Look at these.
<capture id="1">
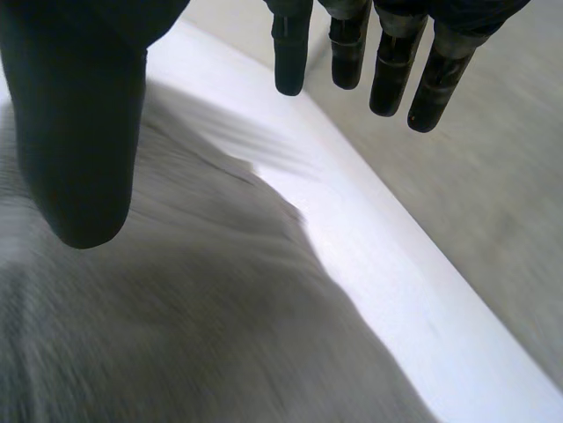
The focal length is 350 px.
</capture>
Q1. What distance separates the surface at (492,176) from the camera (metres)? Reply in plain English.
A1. The distance between the lens and the surface at (492,176) is 0.572 meters.

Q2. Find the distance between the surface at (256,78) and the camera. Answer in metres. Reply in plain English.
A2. The surface at (256,78) sits 0.686 meters from the camera.

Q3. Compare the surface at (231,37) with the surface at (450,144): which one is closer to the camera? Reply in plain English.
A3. Measured from the camera, the closer of the surface at (231,37) and the surface at (450,144) is the surface at (450,144).

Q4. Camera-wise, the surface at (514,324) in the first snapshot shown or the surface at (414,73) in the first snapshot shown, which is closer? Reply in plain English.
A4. Measured from the camera, the closer of the surface at (514,324) in the first snapshot shown and the surface at (414,73) in the first snapshot shown is the surface at (514,324) in the first snapshot shown.

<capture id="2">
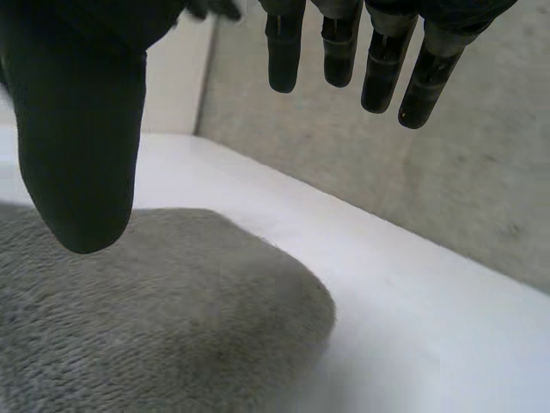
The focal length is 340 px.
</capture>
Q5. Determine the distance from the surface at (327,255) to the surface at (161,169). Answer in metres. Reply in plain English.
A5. The distance of the surface at (327,255) from the surface at (161,169) is about 0.335 meters.

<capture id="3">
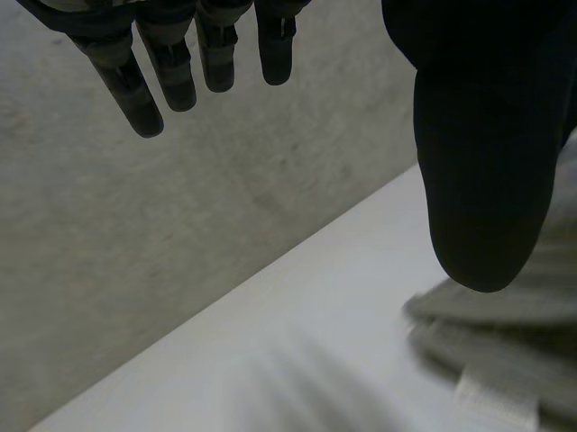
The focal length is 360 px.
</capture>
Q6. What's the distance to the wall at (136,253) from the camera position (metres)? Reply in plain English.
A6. Looking through the camera, the wall at (136,253) is about 0.593 meters away.

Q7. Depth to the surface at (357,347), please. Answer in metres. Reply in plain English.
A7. In this image, the depth of the surface at (357,347) is roughly 0.313 meters.

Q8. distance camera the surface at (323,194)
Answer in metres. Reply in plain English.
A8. In camera coordinates, the surface at (323,194) has a depth of 0.718 meters.

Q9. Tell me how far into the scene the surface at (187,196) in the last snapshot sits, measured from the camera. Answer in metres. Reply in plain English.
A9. By my estimate, the surface at (187,196) in the last snapshot is 0.620 meters from the camera.

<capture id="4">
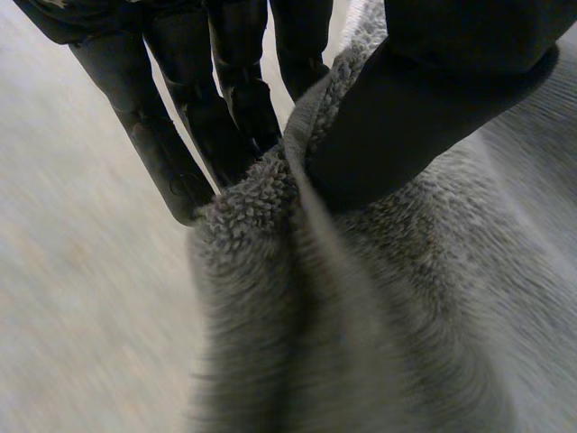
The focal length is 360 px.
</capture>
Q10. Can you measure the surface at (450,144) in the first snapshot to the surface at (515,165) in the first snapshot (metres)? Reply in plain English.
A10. A straight line from the surface at (450,144) in the first snapshot to the surface at (515,165) in the first snapshot would be 0.112 meters long.

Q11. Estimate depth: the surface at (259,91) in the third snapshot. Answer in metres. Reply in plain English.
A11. The camera sees the surface at (259,91) in the third snapshot at a depth of 0.664 meters.

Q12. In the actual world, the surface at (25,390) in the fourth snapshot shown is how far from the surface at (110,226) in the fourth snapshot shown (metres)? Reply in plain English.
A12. Going straight from the surface at (25,390) in the fourth snapshot shown to the surface at (110,226) in the fourth snapshot shown covers 0.268 meters.

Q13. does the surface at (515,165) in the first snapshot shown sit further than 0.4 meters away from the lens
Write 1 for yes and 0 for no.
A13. 1

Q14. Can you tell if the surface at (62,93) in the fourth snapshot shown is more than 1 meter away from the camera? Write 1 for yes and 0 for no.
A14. 0

